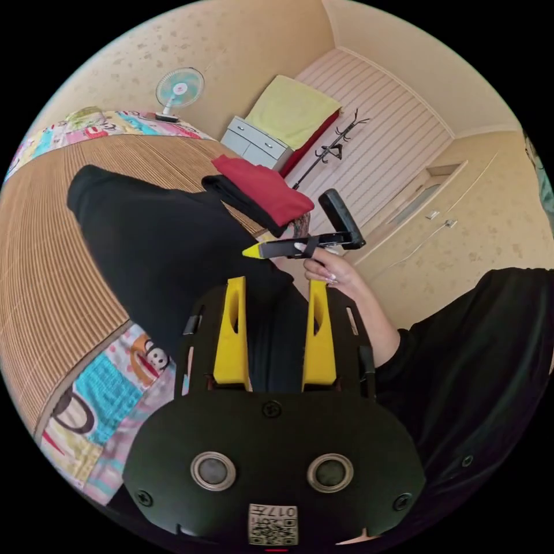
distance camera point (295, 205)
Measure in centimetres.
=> About 67.9 centimetres.
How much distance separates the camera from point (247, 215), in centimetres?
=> About 56.5 centimetres.
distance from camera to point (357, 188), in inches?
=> About 86.5 inches.
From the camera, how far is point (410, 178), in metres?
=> About 1.826 metres.
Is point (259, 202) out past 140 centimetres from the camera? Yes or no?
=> No.
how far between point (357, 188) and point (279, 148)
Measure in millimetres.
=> About 1364 millimetres.
